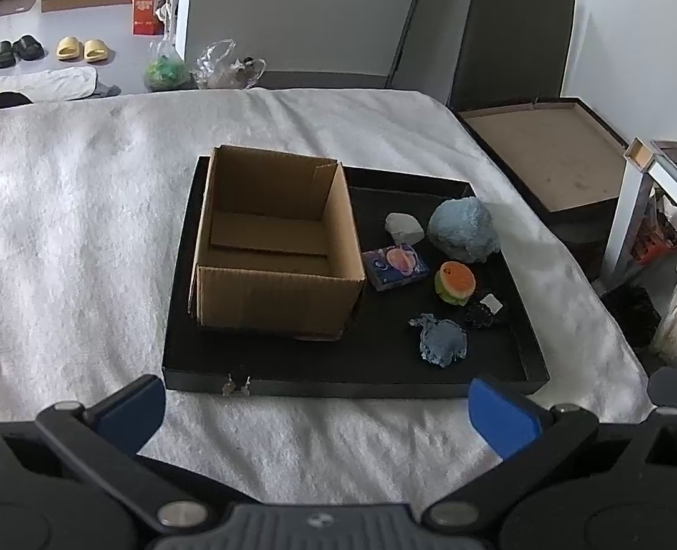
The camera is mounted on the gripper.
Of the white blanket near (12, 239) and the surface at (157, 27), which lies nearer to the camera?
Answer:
the white blanket near (12, 239)
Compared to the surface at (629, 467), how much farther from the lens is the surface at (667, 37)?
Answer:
roughly 0.685 m
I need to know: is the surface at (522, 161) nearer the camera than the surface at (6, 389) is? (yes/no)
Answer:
no
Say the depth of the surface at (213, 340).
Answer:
roughly 0.415 m
